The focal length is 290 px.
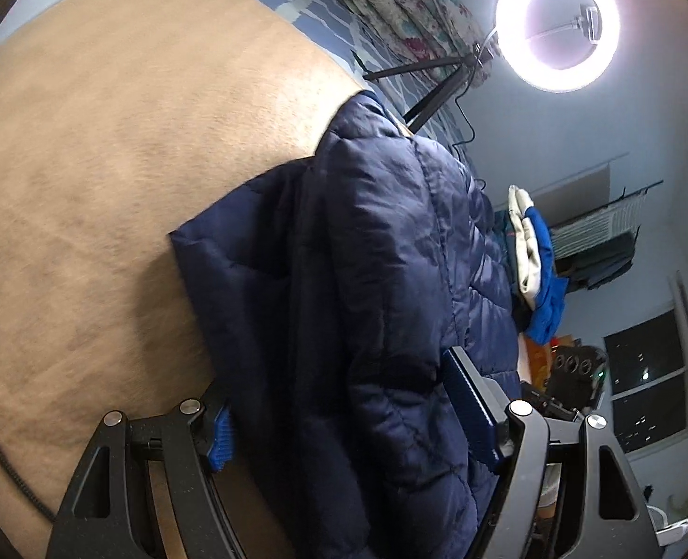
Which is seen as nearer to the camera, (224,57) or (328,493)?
(328,493)

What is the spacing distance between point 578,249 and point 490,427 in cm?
267.8

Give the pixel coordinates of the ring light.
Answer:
(556, 34)

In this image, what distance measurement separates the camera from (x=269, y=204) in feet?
0.45

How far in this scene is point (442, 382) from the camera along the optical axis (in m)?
0.11

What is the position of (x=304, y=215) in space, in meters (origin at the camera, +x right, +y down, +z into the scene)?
(-0.016, -0.026, 0.116)

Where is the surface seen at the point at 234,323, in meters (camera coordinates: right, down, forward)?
(-0.041, 0.016, 0.102)

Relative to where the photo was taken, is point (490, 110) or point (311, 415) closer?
point (311, 415)

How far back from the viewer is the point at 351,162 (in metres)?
0.11

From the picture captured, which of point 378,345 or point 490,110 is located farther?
point 490,110

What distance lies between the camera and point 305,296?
107 mm

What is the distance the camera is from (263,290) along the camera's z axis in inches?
4.52

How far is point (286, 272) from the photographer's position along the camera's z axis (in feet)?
0.42

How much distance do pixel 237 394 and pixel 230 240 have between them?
6.4 cm

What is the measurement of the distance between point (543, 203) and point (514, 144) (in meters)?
0.81

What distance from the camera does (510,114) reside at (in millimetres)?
1310

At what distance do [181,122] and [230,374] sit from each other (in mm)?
140

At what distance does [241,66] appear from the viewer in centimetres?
17.8
